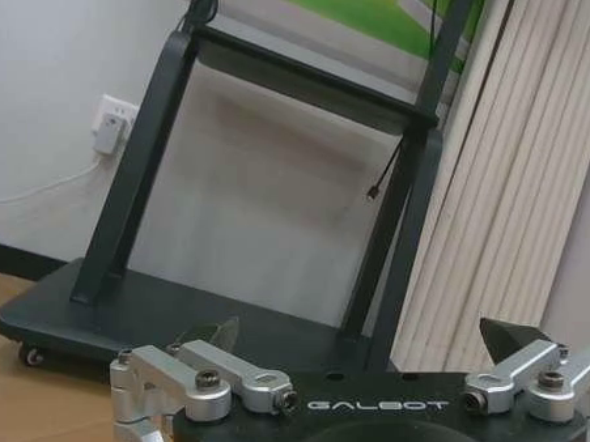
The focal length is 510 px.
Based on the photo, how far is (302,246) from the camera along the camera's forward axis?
1.255 meters

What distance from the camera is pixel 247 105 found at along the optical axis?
3.910 feet

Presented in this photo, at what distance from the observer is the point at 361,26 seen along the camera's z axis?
1207 millimetres

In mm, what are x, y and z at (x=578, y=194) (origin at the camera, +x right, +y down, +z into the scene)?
(686, -65, 1185)

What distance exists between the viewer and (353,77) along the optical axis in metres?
1.215

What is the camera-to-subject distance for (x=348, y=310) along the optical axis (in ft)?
3.811

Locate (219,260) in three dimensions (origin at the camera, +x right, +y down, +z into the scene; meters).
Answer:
(-0.176, 0.094, 1.227)

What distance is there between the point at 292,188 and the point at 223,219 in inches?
6.99

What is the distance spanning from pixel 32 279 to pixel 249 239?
47.5 centimetres

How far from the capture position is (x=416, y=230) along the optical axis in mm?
977

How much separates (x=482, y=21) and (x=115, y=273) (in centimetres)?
98.8

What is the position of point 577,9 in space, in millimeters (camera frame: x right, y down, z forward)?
(661, -496, 1135)

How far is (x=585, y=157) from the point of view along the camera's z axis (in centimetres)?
117.8

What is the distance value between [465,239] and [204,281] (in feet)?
2.008

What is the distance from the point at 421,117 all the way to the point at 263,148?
413 mm

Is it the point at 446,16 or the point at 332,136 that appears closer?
the point at 446,16

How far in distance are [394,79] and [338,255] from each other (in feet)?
1.496

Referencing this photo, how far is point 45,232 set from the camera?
1.160 meters

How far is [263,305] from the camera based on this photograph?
1.259m
